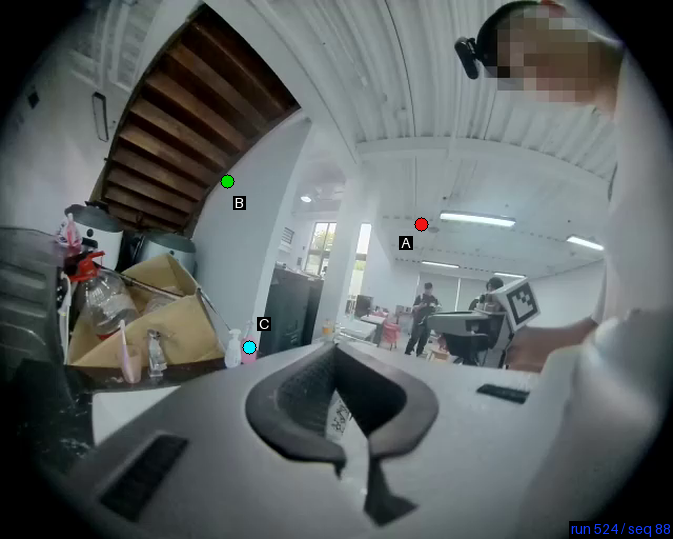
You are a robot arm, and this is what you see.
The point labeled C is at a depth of 0.6 m.
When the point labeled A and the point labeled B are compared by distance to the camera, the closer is the point labeled B.
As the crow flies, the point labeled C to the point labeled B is 2.0 m.
